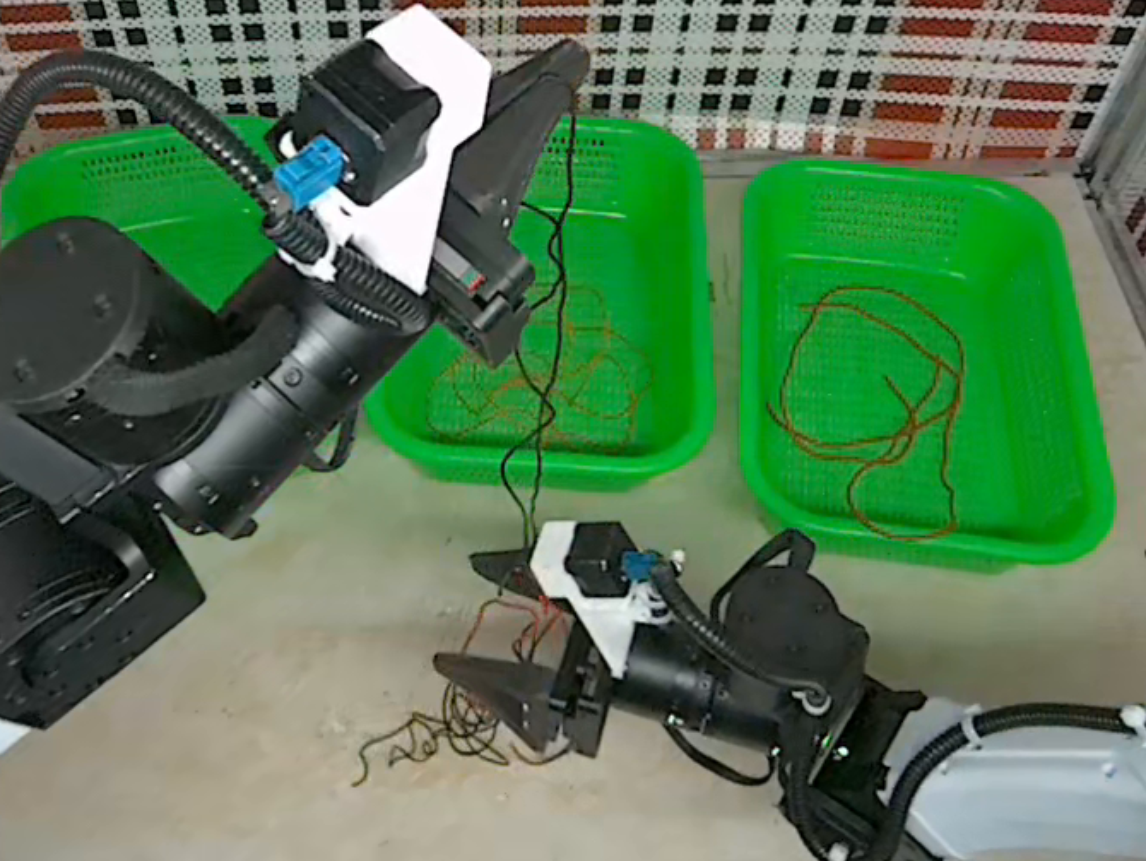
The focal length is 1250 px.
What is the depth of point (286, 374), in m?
0.398
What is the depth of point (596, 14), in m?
1.162
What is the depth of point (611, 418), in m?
1.048
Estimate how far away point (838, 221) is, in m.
1.196
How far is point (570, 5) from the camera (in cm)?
116.0
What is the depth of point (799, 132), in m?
1.268
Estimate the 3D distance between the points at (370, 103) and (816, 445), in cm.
79.5
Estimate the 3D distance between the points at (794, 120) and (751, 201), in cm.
20.8
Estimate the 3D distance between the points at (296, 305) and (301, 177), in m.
0.086
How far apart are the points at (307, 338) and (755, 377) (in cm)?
63.2
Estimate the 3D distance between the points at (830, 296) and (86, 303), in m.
0.889
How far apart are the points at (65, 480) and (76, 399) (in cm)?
4.7
